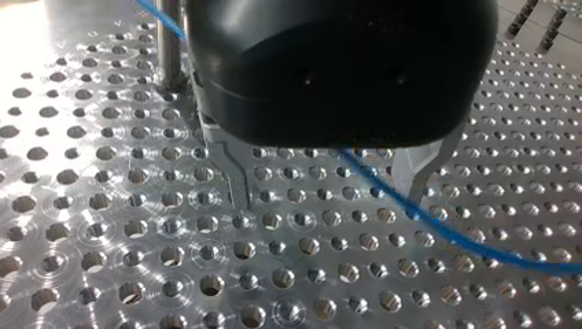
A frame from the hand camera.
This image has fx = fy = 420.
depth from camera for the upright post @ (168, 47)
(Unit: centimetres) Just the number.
22
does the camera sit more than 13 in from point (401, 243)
No.
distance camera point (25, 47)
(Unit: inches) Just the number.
9
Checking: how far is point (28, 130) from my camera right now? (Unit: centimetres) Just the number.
19
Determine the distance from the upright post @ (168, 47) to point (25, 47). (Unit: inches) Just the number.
3
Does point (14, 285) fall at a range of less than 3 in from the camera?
No.
